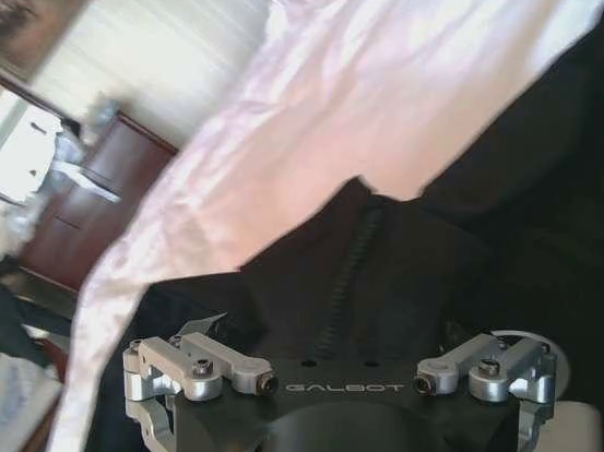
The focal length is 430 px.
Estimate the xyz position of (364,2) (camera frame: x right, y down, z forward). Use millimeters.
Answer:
(101, -362, 685)

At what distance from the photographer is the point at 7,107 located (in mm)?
2771

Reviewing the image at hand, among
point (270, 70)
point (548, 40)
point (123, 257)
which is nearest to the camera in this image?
point (548, 40)

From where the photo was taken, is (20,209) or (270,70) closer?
(270,70)

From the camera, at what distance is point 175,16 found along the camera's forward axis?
3.043m

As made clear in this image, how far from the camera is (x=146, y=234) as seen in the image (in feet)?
3.716

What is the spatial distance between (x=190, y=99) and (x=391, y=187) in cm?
311.4

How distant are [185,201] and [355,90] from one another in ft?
1.951

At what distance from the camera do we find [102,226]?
274.4 cm

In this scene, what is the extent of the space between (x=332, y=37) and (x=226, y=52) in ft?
9.059

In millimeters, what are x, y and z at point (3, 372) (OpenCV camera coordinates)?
(-2104, 1039, 3031)

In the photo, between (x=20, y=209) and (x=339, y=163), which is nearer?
(x=339, y=163)

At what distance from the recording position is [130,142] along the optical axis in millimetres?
2688

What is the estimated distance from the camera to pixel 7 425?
8.790 feet

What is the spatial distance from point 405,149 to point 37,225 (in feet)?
9.240

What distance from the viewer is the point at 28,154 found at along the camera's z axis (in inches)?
113.15

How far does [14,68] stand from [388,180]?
3.219m

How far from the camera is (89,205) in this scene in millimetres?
2685

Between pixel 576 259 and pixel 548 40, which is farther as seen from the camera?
pixel 548 40

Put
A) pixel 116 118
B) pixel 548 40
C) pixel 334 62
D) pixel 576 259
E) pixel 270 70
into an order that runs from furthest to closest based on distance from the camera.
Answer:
pixel 116 118 → pixel 270 70 → pixel 334 62 → pixel 548 40 → pixel 576 259

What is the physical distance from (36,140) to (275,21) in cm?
224.4

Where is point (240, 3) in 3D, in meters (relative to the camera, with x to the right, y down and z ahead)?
(-0.456, -1.661, 3.176)

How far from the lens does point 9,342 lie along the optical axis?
7.945 ft
